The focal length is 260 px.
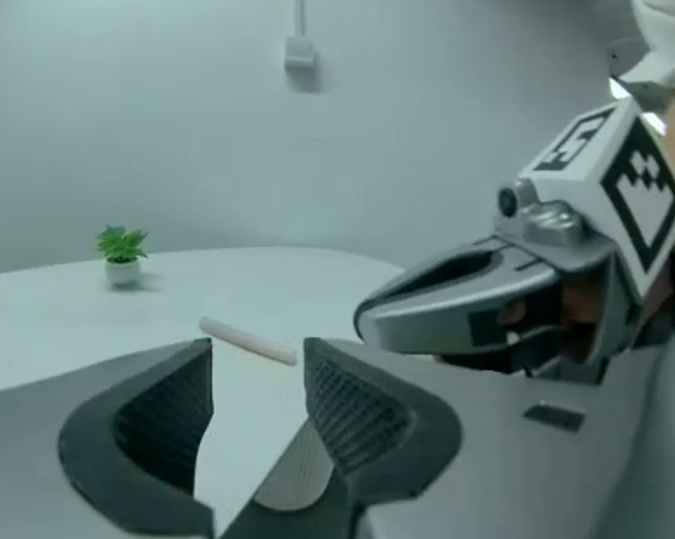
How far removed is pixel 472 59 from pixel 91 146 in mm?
1402

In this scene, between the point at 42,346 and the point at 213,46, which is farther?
the point at 213,46

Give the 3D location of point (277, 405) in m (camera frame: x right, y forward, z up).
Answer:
(-0.046, 0.223, -0.121)

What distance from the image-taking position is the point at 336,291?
496mm

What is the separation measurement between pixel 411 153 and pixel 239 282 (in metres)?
0.69

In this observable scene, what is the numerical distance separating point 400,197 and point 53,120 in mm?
1218

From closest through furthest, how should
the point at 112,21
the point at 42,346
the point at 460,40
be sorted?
the point at 42,346 < the point at 112,21 < the point at 460,40

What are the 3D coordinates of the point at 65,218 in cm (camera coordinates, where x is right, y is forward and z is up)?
(-87.6, 54.9, 12.2)

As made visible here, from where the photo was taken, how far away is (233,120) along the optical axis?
627 millimetres

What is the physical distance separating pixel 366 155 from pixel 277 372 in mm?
707

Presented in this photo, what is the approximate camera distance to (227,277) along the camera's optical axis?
47.7cm

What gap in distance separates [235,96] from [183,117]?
171 mm

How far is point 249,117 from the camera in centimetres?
63.8

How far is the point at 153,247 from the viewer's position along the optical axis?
0.67 metres

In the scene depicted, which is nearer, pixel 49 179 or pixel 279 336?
pixel 279 336

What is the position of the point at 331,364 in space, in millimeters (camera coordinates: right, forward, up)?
(-1, 97, -34)

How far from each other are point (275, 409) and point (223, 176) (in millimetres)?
657

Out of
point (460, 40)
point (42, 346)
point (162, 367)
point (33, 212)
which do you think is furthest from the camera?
point (460, 40)

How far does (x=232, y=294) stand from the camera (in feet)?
1.36

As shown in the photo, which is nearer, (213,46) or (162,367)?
(162,367)

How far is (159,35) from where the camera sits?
458 mm

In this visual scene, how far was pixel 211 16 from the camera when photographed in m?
0.49

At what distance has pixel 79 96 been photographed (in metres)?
0.43
